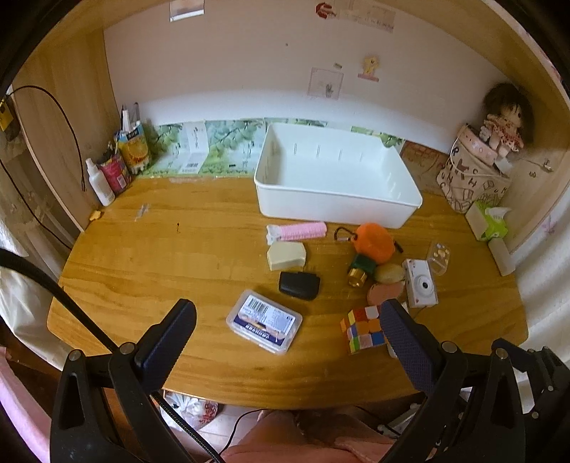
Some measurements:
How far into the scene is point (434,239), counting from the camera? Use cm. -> 40.1 centimeters
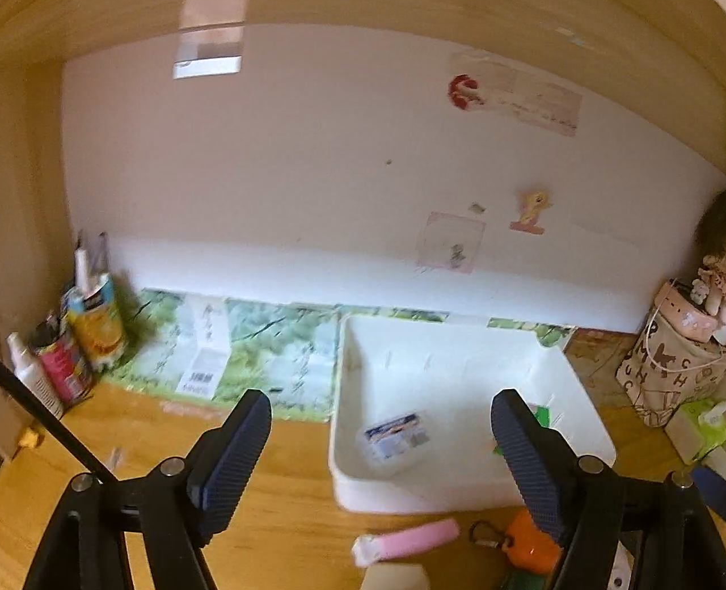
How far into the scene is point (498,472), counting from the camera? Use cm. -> 35.0 centimeters
